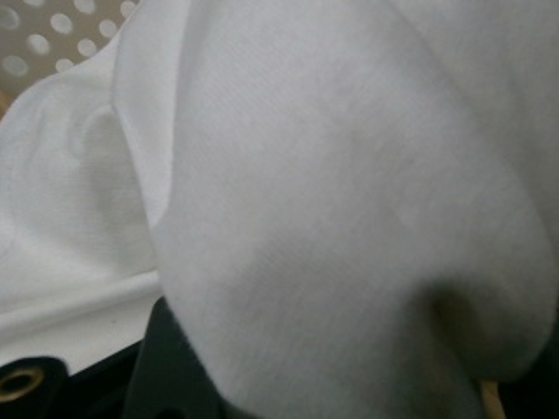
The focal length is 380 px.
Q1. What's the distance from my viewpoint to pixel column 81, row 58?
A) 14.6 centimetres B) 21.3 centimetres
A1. B

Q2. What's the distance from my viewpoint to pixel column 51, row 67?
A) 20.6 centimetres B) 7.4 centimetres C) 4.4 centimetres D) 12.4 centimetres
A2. A

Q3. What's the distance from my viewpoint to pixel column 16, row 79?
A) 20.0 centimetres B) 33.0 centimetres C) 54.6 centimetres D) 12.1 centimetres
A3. A

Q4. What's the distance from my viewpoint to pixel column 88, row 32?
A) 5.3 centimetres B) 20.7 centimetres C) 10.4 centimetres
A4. B

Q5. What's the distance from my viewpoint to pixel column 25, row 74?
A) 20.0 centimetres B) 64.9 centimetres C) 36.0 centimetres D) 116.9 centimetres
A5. A

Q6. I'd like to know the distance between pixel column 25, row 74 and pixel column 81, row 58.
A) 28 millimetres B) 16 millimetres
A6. A

